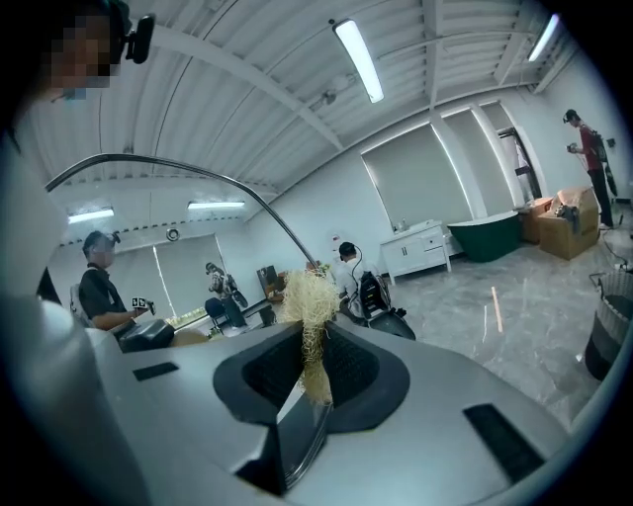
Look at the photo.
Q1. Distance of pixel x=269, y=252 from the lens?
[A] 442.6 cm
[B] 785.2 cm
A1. A

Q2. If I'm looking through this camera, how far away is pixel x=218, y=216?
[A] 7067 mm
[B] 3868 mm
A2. B

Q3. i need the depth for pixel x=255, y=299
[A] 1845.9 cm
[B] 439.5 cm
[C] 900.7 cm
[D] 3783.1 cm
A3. B

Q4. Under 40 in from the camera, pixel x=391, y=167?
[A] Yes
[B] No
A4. B

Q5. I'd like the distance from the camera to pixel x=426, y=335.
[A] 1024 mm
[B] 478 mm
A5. A

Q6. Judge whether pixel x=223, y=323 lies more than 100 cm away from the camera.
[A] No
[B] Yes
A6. B

